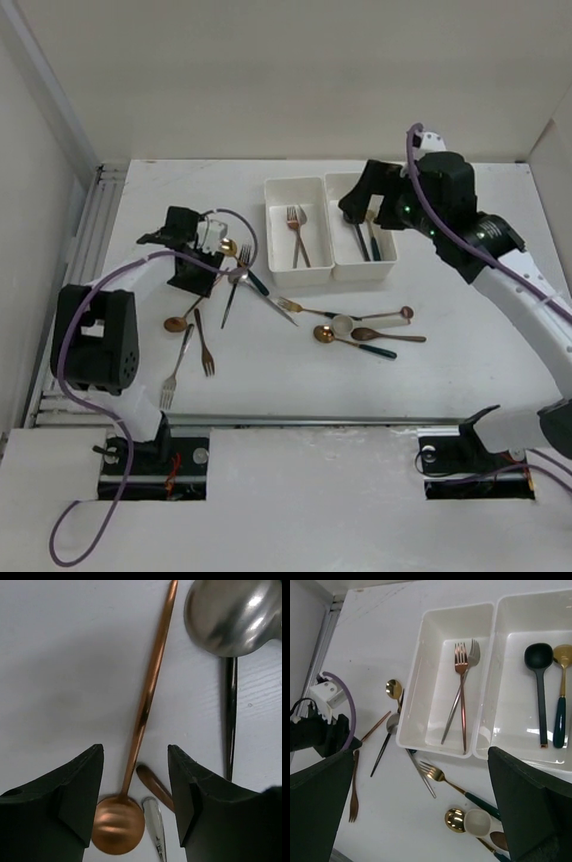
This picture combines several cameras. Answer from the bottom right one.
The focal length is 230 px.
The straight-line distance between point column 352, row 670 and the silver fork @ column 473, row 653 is 34.8 cm.
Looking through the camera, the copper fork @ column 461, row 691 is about 46.6 cm away.
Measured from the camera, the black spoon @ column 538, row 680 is 39.4 cm away.
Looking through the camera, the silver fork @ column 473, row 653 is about 46.8 cm away.
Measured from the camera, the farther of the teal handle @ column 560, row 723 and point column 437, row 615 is point column 437, row 615.
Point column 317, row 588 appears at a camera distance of 77.0 cm.
